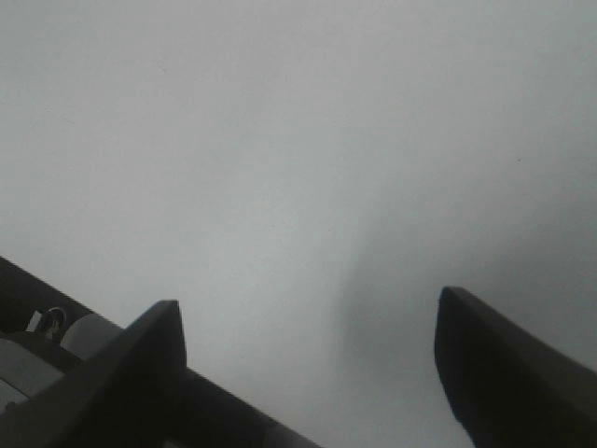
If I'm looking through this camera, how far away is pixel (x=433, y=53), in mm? around 224 mm
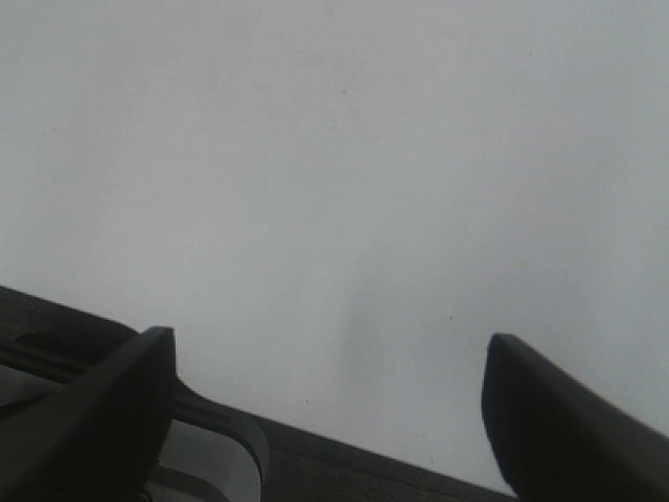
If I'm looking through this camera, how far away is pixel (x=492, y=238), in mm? around 281 mm
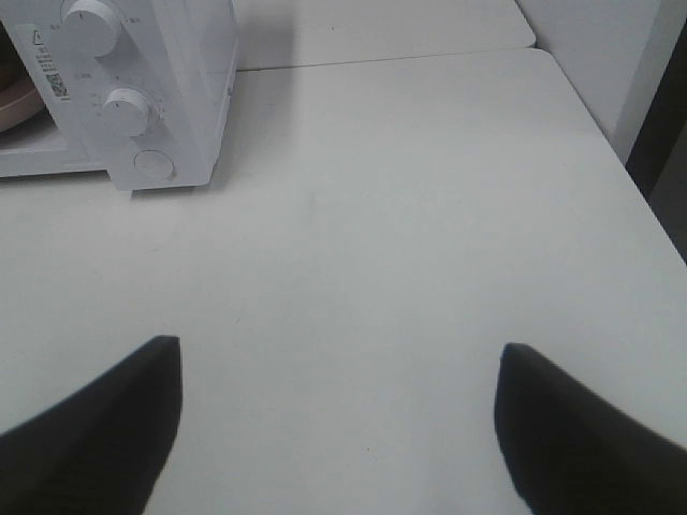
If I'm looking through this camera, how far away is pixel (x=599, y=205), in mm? around 466 mm
